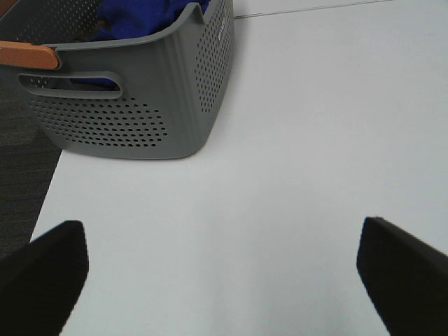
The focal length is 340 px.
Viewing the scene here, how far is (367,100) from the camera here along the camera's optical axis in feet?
1.650

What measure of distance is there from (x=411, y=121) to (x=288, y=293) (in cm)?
29.0

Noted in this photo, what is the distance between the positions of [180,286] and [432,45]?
1.769 ft

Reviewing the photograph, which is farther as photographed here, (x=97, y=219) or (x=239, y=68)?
(x=239, y=68)

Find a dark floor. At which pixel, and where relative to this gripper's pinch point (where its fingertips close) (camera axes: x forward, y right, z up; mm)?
(21,176), offset (1260, -797, -61)

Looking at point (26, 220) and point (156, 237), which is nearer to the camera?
point (156, 237)

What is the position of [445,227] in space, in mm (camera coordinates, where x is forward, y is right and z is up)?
(368, 235, -78)

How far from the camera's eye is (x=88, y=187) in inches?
17.96

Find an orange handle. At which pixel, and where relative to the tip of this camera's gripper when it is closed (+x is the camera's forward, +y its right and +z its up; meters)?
(25, 54), offset (0.213, -0.189, 0.126)

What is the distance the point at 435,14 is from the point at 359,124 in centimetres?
32.5

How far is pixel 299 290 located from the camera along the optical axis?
0.343 meters

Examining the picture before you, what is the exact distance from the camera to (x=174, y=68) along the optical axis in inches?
14.00

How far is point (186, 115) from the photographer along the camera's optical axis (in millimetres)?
410

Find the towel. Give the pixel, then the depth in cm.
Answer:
[139,13], 51.5 cm

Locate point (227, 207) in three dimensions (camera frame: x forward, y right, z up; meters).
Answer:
(0.413, 0.006, -0.066)

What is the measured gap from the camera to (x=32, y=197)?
130.3cm

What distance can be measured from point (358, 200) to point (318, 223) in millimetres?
55

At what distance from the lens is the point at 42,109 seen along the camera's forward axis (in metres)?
0.419

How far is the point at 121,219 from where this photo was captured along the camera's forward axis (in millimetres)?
420
